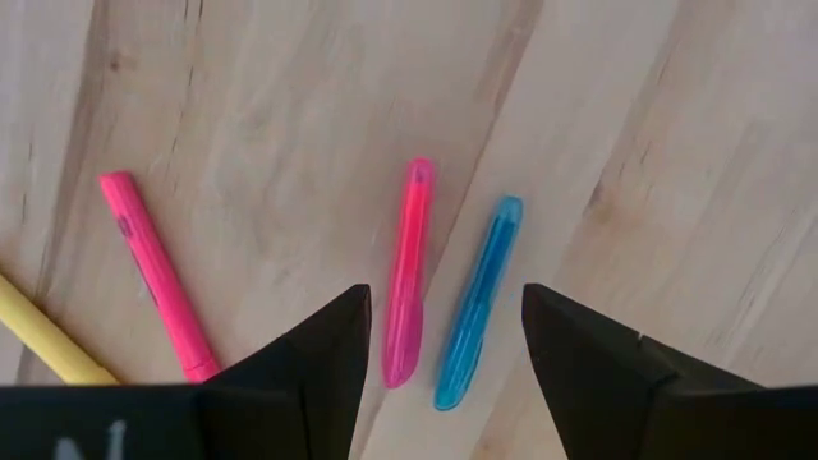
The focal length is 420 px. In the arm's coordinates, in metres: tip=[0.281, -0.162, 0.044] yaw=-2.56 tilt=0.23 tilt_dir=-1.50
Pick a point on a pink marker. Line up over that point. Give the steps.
Pink marker: at (405, 294)
Going straight down, the gripper lands at: (425, 266)
Gap right in the image: about -0.008 m
Gap up in the image: about -0.010 m
Image right, in the arm's axes = (cos(yaw), sin(yaw)) = (cos(-2.56), sin(-2.56)) = (-0.836, -0.549)
Image up, in the arm's axes = (-sin(yaw), cos(yaw)) = (0.549, -0.836)
Move = gap right * image right + gap up * image up = -0.008 * (-0.836, -0.549) + (-0.010) * (0.549, -0.836) = (0.001, 0.013) m
Goal = tip + move = (0.281, -0.162) + (0.001, 0.013) = (0.282, -0.149) m
Length of the move = sqrt(0.001^2 + 0.013^2) = 0.013 m
Lined up already (within 0.02 m)? 0.013 < 0.02, so yes
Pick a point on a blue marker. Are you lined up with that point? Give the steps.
Blue marker: at (477, 308)
Going straight down, the gripper lands at: (425, 266)
Gap right in the image: about 0.020 m
Gap up in the image: about -0.017 m
Image right, in the arm's axes = (cos(yaw), sin(yaw)) = (cos(-2.56), sin(-2.56)) = (-0.836, -0.549)
Image up, in the arm's axes = (-sin(yaw), cos(yaw)) = (0.549, -0.836)
Move = gap right * image right + gap up * image up = 0.020 * (-0.836, -0.549) + (-0.017) * (0.549, -0.836) = (-0.026, 0.003) m
Goal = tip + move = (0.281, -0.162) + (-0.026, 0.003) = (0.255, -0.159) m
Length of the move = sqrt((-0.026)^2 + 0.003^2) = 0.026 m
Lined up (within 0.02 m)? 0.026 >= 0.02, so no
